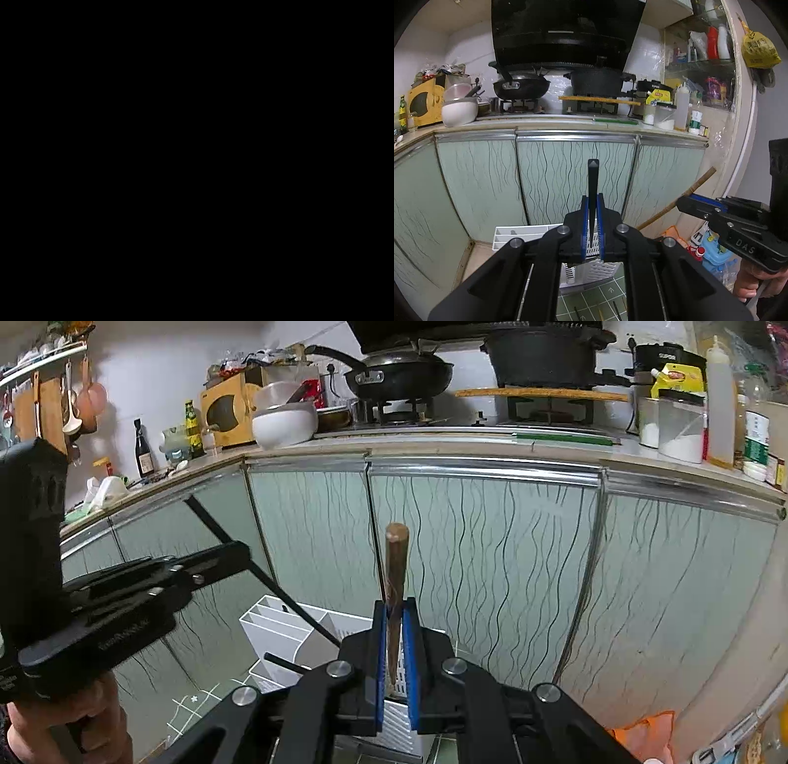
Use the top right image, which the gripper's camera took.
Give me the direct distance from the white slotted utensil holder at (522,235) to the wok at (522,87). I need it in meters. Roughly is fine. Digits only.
0.62
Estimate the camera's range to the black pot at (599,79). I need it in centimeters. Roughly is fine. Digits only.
65
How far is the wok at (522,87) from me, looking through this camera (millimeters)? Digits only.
582
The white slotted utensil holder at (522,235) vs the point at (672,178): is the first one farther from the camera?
no
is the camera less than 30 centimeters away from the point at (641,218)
no
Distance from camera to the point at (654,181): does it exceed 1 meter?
no
